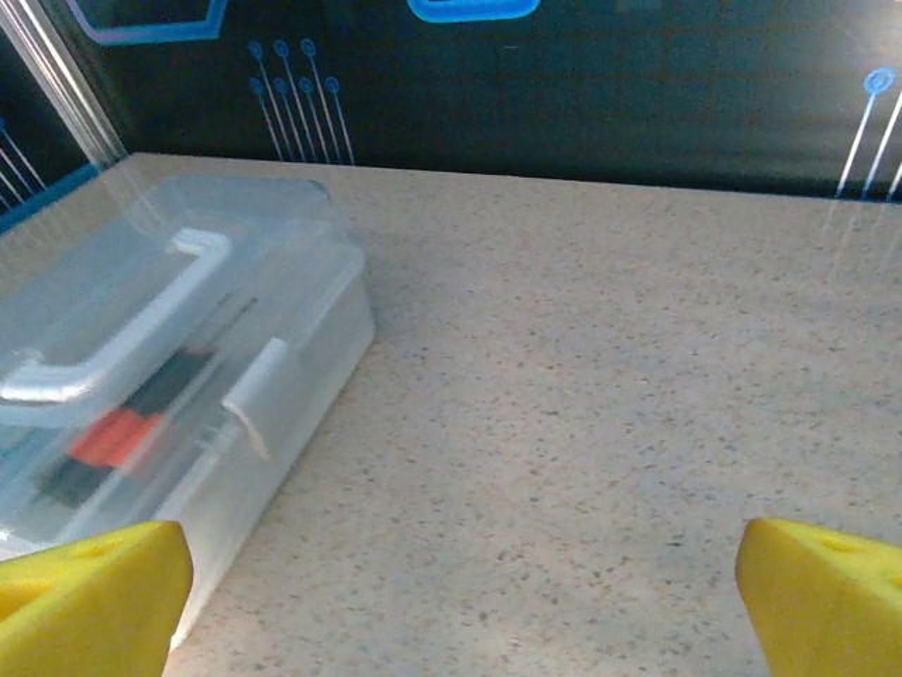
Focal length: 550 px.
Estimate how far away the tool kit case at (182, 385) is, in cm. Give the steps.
Actual size ≈ 17.4 cm
Edges: (24, 285), (296, 457)
Size in the image = √((296 − 24)² + (457 − 285)²) = 322 px
Depth = focal length × actual size / size in the image = 550 × 17.4 / 322 = 29.7 cm
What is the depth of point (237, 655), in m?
0.267
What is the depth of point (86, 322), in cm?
28.4
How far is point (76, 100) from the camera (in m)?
0.762
